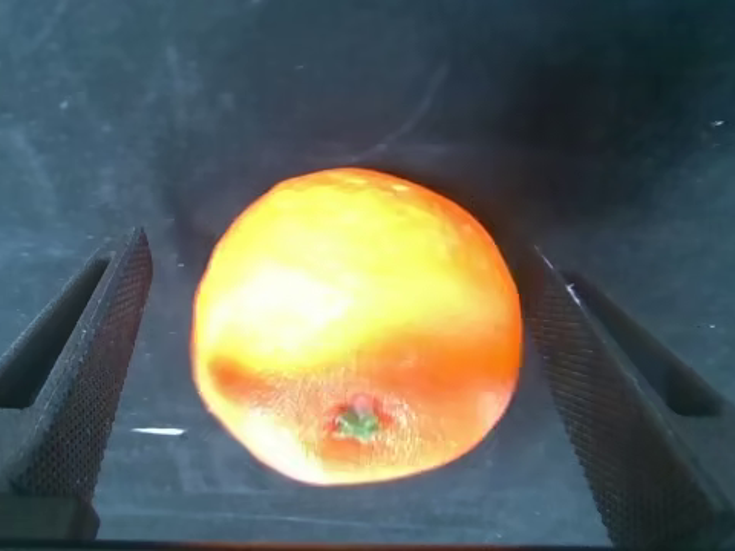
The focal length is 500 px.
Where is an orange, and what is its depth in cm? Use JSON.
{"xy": [357, 334], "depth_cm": 8.7}
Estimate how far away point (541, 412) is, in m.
0.17
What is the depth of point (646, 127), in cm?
11.0
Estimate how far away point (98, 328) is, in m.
0.10
